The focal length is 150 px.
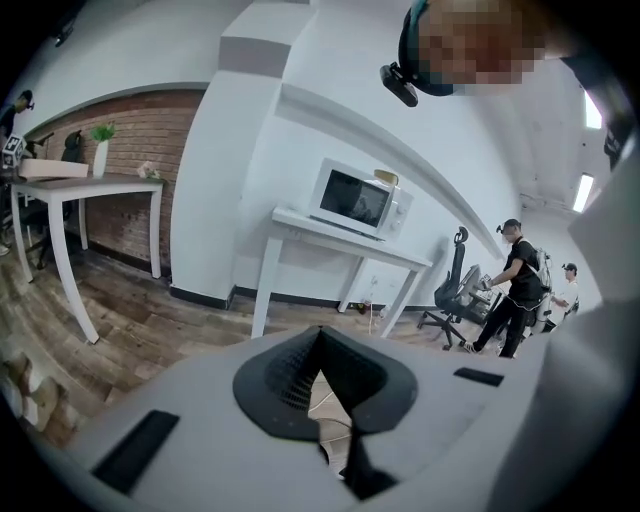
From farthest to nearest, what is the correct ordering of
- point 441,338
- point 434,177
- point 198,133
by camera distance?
point 441,338 → point 434,177 → point 198,133

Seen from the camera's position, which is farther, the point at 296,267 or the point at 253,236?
the point at 296,267

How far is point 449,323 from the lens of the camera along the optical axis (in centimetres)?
127.4

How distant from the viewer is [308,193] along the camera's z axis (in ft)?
3.231

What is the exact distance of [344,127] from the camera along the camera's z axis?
2.876 ft

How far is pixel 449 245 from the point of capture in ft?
5.114

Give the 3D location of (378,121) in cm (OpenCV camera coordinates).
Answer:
(39.5, -87.9, 77.4)

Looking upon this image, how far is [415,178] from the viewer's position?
113.6cm

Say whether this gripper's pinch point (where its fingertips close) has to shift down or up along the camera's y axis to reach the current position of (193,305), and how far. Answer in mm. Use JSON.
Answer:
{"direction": "down", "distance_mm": 301}

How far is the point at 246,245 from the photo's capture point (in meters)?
1.001

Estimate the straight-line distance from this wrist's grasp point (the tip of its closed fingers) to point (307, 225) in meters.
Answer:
0.382

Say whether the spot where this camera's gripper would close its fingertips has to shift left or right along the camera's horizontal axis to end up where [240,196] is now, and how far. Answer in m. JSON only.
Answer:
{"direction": "left", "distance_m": 0.429}

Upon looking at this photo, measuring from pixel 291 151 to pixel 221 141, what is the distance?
431mm

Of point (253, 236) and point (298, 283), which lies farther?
point (298, 283)

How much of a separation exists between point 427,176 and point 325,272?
1319 mm

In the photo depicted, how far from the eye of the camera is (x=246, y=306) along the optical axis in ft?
3.373

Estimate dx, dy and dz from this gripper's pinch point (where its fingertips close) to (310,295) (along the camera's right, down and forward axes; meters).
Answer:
(-0.081, 0.308, 1.151)

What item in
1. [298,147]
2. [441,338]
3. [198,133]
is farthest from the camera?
[441,338]

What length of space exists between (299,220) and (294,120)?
85.0 cm

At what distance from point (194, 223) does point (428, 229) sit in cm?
196.6

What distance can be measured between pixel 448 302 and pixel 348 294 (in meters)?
1.101

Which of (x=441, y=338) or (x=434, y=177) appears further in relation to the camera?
(x=441, y=338)

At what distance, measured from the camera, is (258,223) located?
0.972 m

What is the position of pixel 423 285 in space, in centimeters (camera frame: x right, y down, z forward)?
(131.2, 40.5, 165.5)

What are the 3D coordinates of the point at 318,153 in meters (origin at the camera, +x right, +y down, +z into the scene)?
(-0.004, -0.673, 0.907)

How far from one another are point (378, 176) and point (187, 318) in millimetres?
1309

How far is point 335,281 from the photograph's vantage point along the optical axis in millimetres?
1271
